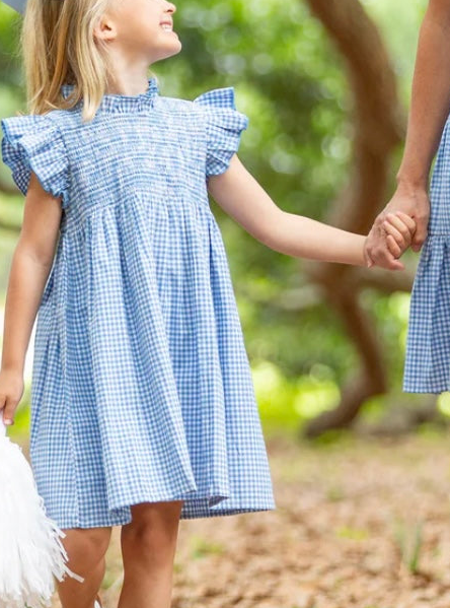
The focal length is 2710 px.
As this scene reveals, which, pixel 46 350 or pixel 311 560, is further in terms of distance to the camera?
pixel 311 560

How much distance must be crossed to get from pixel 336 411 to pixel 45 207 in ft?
55.2

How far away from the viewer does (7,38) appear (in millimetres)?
17806

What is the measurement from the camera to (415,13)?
106ft

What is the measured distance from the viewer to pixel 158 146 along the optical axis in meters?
5.12

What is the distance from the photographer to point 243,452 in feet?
16.5

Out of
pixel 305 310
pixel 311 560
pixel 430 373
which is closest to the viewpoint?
pixel 430 373

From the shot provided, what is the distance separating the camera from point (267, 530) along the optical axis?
11906 mm

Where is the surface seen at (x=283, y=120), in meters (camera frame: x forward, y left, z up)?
(19.56, -0.42, 1.33)

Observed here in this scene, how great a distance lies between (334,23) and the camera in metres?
14.9

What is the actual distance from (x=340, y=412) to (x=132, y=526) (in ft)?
55.1

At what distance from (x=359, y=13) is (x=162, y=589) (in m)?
10.1

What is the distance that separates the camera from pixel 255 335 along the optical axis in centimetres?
2509

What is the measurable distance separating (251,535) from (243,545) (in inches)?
22.5

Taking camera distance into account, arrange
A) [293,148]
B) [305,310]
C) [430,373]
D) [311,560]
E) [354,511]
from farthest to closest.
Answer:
[305,310]
[293,148]
[354,511]
[311,560]
[430,373]

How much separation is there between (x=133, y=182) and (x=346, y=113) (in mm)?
13522

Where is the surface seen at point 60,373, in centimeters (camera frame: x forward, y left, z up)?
(505, 31, -13)

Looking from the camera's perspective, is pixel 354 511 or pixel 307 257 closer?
pixel 307 257

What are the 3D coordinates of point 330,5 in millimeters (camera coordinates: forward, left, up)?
(14848, -582, 1636)

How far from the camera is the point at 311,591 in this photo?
9.00 metres

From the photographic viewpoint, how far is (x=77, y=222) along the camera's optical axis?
5.11 m

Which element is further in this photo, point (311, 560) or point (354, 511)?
point (354, 511)

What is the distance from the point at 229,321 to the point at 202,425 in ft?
0.79
